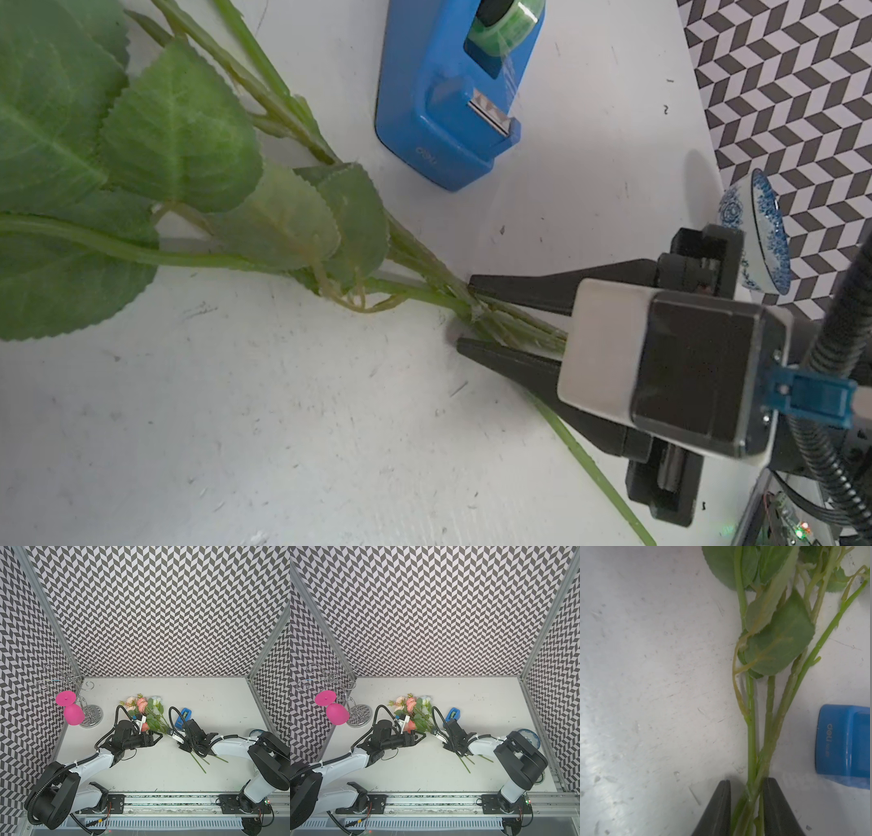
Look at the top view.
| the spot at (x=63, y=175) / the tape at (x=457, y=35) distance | 15.0 centimetres |
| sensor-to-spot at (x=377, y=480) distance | 20.6 centimetres |
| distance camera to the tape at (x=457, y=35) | 21.8 centimetres |
